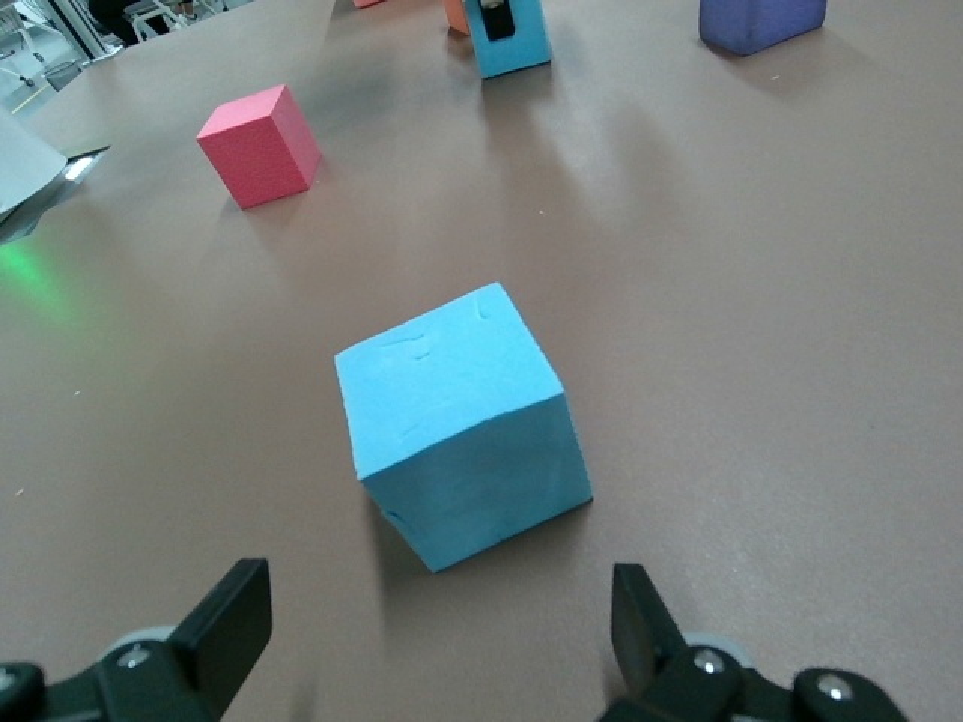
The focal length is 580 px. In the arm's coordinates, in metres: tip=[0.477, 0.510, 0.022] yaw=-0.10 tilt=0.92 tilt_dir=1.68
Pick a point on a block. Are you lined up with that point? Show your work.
Block: pixel (459, 423)
Where the gripper would land if lowered vertically: (483, 622)
Error right in the picture ≈ 0.011 m (as if seen from straight overhead; perspective puts the point's pixel left of the landing spot)
Error up in the picture ≈ 0.033 m
Picture right, in the arm's axes = (cos(yaw), sin(yaw)) = (cos(-0.10), sin(-0.10)) = (0.995, -0.100)
Picture up, in the arm's axes = (-sin(yaw), cos(yaw)) = (0.100, 0.995)
Move = error right · picture right + error up · picture up = 0.011 · (0.995, -0.100) + 0.033 · (0.100, 0.995) = (0.014, 0.032) m
Target = tip + move = (0.477, 0.510) + (0.014, 0.032) = (0.491, 0.542) m
Length of the move = √(0.014² + 0.032²) = 0.035 m
Lined up (within 0.02 m)? 0.035 ≥ 0.02, so no
